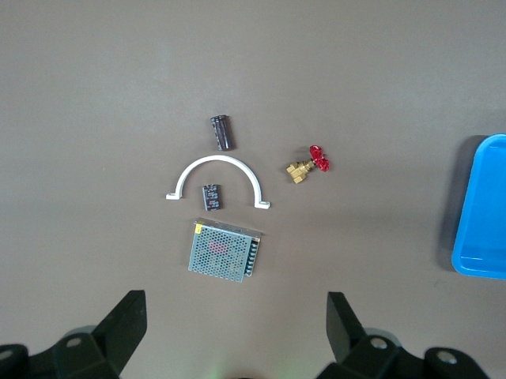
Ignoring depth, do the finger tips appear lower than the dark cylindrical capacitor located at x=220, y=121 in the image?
Yes.
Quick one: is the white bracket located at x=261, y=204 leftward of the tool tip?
No.
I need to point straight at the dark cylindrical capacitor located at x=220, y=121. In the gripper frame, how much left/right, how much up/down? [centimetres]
Left 5.4 centimetres and up 15.5 centimetres.
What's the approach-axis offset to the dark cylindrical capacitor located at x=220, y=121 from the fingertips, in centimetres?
40.3 centimetres.
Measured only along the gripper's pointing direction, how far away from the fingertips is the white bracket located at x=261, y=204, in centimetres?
41.6 centimetres.
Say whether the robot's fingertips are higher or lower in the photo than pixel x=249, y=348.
Higher.
